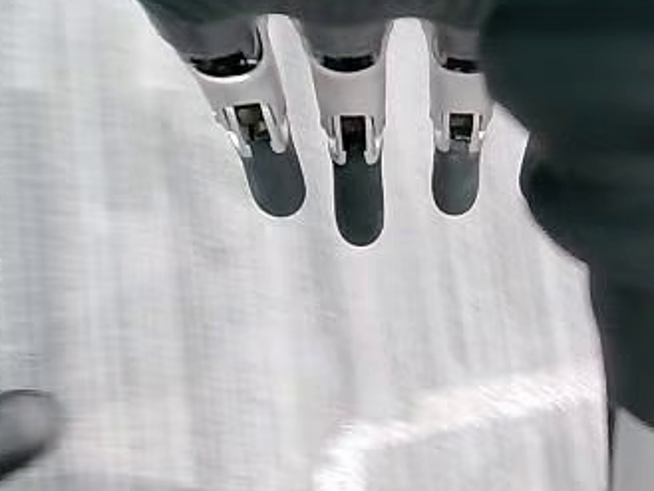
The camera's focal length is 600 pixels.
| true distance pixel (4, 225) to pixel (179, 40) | 0.51 m |
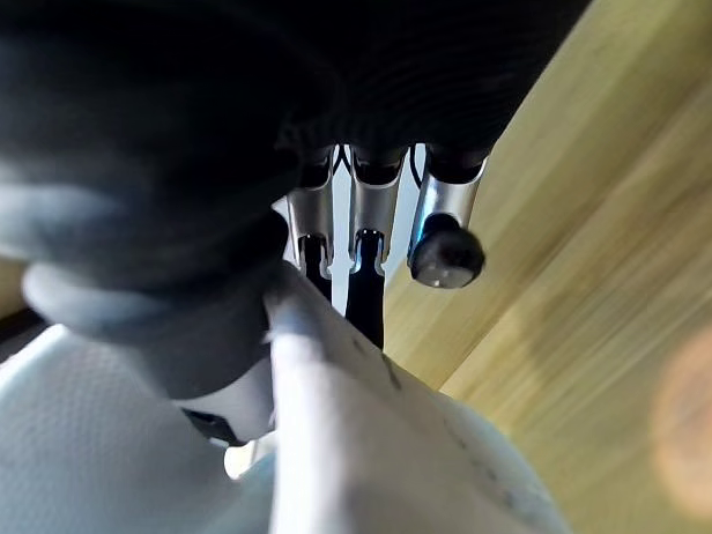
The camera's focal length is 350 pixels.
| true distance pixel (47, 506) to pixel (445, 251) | 0.13 m |
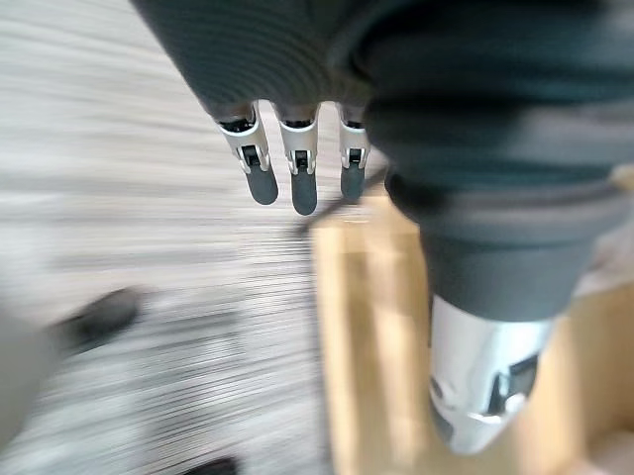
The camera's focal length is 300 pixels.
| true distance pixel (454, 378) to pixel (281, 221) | 0.55 m |
